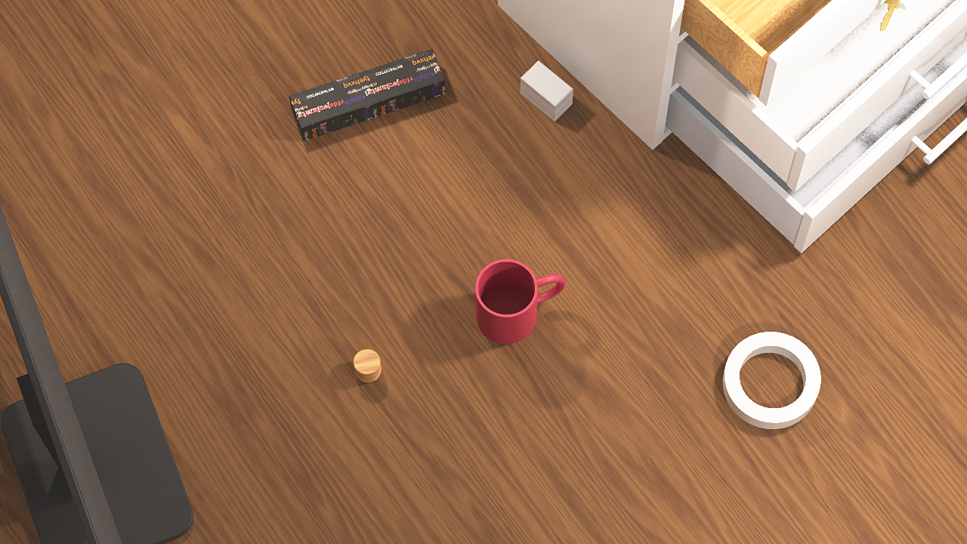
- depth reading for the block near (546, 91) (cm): 274
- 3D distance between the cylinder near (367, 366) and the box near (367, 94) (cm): 34
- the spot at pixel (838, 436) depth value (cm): 262
